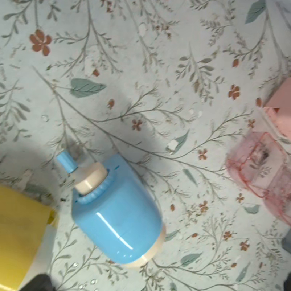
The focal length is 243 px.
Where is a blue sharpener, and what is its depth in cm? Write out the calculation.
Location: (118, 211)
Opposite edges: (83, 166), (150, 260)
Size in the image = √((150 − 83)² + (260 − 166)²) = 115 px
Actual size ≈ 8.7 cm
Distance = focal length × actual size ÷ size in the image = 243 × 8.7 ÷ 115 = 18.4 cm
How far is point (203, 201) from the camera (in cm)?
30.1
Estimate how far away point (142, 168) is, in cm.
26.6
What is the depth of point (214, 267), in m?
0.33
